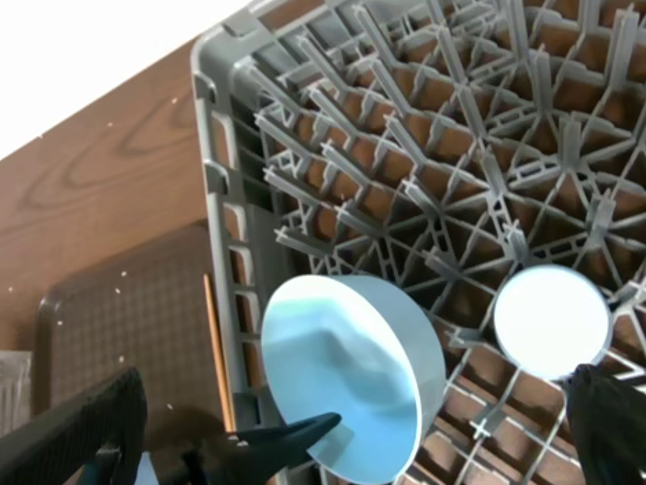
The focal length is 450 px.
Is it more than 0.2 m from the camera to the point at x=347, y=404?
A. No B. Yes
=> B
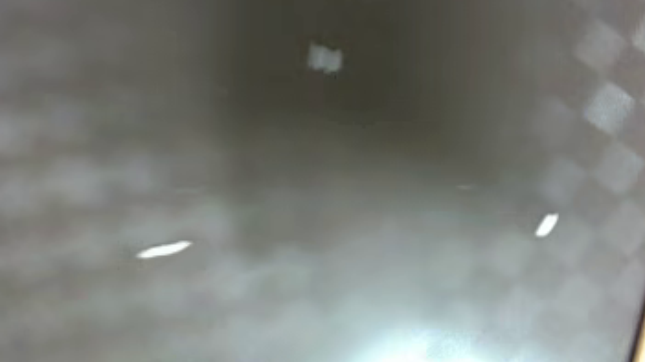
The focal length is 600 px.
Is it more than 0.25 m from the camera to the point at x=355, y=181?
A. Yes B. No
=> B
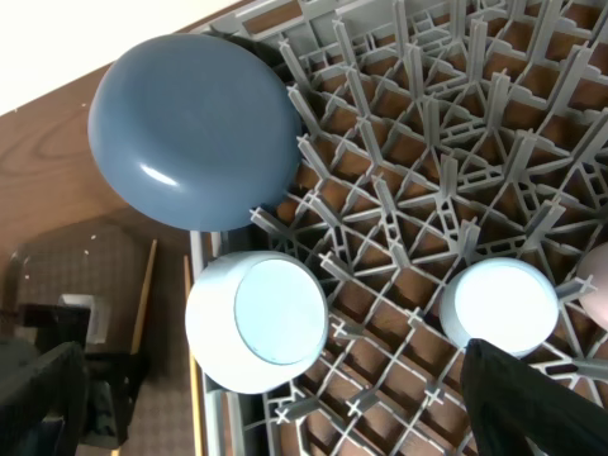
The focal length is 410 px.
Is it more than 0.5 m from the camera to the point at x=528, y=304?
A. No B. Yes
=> A
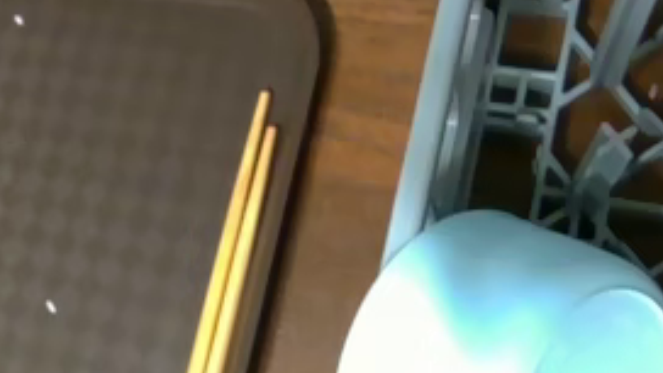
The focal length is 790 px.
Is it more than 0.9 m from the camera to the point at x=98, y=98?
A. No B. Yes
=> A
